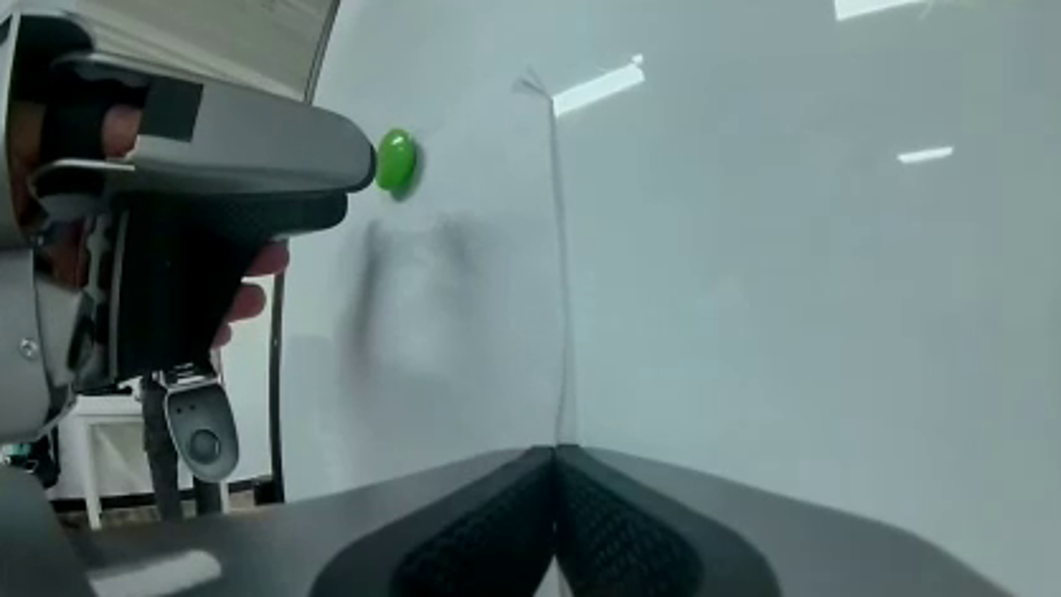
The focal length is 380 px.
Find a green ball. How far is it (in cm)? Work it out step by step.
Location: (394, 156)
Opposite edges: (397, 130), (397, 194)
Size in the image = 194 - 130 = 64 px
Real size: about 2.9 cm
Distance from the camera = focal length * real size / size in the image = 380 * 2.9 / 64 = 17.2 cm
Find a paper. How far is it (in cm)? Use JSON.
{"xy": [422, 313], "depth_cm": 14.9}
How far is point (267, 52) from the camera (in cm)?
230.6
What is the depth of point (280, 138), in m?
0.100
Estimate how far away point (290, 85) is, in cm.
254.2
